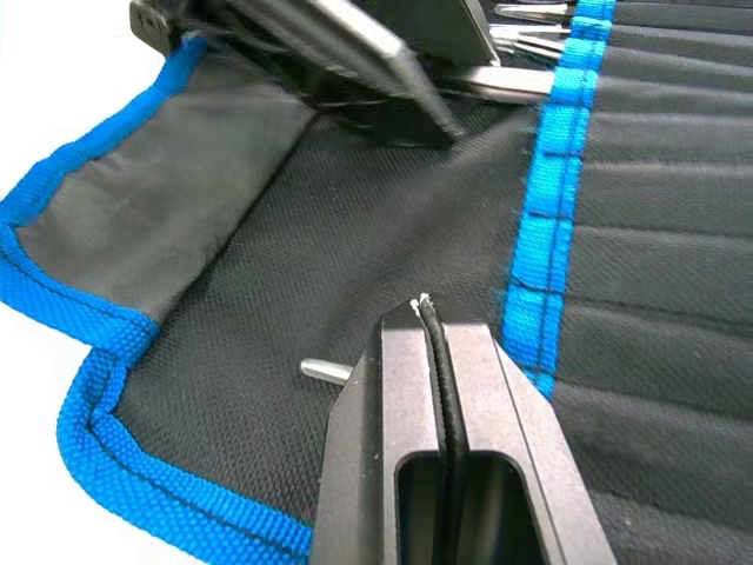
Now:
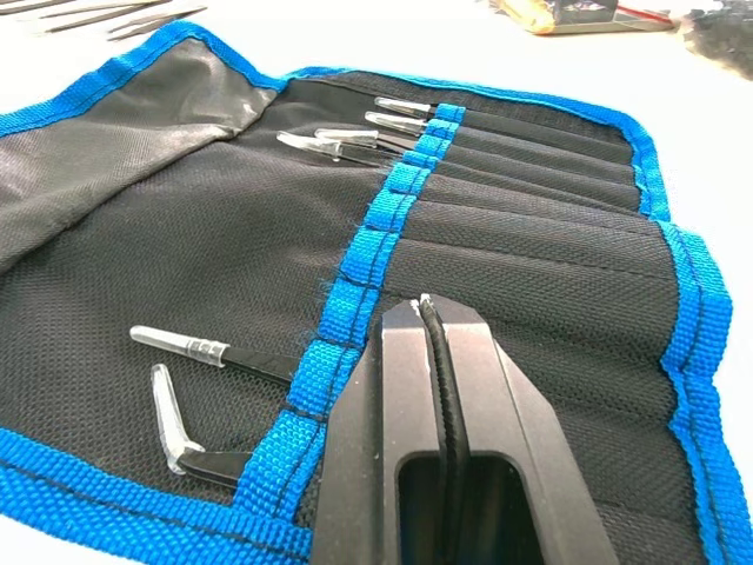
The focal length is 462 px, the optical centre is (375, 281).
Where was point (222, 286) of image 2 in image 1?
[381, 302]
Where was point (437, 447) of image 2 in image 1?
on the gripper
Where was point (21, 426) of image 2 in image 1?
[227, 478]
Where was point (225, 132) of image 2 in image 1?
hidden
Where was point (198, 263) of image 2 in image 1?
[350, 277]
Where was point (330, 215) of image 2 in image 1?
[482, 201]
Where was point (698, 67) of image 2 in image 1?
out of view
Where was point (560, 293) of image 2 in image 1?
out of view
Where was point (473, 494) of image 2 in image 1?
on the gripper
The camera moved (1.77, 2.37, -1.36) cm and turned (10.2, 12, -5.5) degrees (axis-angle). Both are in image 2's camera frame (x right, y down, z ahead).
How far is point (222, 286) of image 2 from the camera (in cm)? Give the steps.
In image 1: (381, 302)
Lens distortion: small
Corrected for the turn = (381, 302) rotated by (-10.2, -12, 5.5) degrees = (276, 383)
Disparity in y = 383 - 286 = 97 px
Pixels from centre = 383 - 281 = 102 px
Depth = (focal length × move down - pixels from centre × move ahead) / disparity = (462 × 2.37 - 102 × (-1.36)) / 97 = (1094.94 - (-138.72)) / 97 = 1233.66 / 97 = 12.7 cm
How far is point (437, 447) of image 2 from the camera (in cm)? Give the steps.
In image 1: it moves with the camera, so can't triangulate
Estimated depth ≈ 5.9 cm
